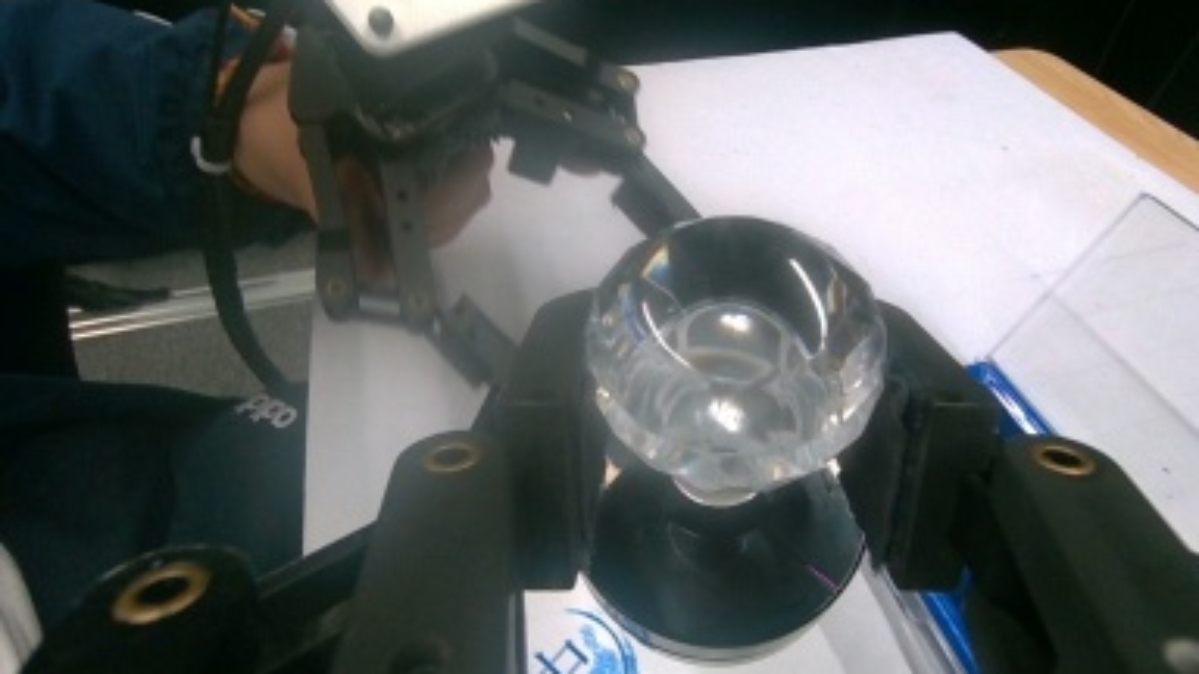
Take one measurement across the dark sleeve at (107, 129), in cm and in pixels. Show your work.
True size ~ 10.4 cm
Opposite edges: (107, 7), (107, 257)
Apparent size = 257 - 7 = 250 px
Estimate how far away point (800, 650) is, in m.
0.21
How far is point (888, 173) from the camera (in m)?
0.40
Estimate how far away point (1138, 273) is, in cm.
23.6
